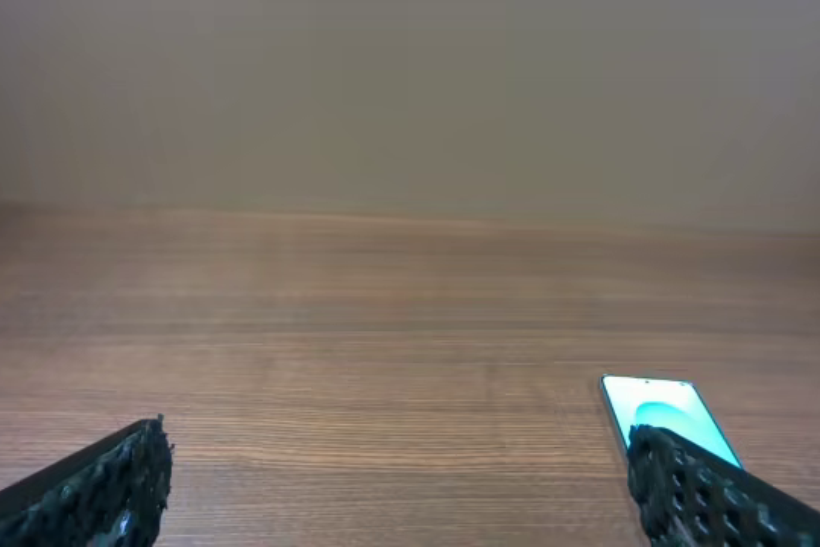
The lateral offset of the phone from the gripper fingertips is 17.5 centimetres right.
Counting only the direction the gripper points, the phone is ahead of the jaw tips by 20.5 centimetres.
